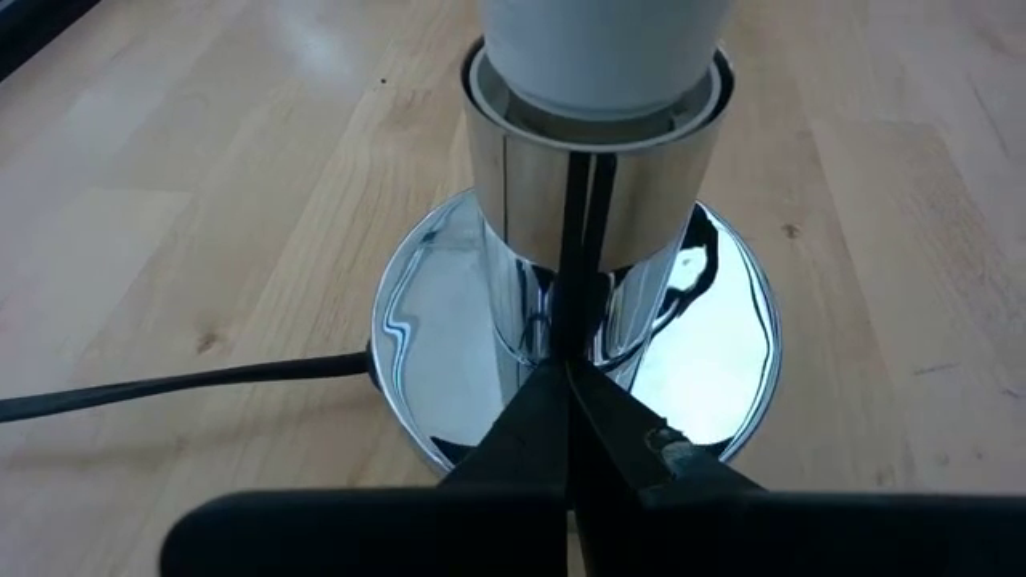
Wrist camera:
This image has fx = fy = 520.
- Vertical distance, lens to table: 5 inches
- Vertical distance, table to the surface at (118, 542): 0 inches
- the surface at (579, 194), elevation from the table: 3 inches
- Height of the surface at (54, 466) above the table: 0 inches
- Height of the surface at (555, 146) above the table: 3 inches
